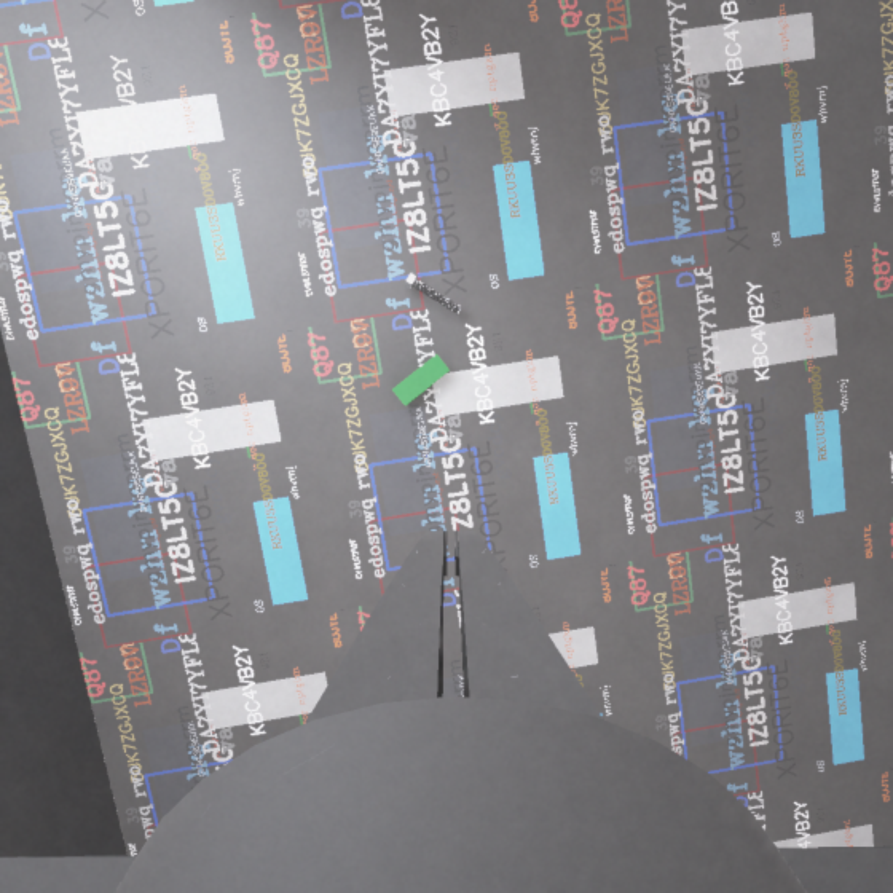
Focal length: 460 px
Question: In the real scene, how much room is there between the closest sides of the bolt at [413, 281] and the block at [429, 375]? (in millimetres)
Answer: approx. 37 millimeters

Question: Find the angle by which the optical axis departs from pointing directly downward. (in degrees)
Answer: approx. 5°

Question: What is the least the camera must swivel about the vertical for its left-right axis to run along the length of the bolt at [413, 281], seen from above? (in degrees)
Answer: approx. 31°

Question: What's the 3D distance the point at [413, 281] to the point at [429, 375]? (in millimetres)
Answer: approx. 79 millimeters

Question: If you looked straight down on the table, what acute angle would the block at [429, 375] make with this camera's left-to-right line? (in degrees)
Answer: approx. 38°

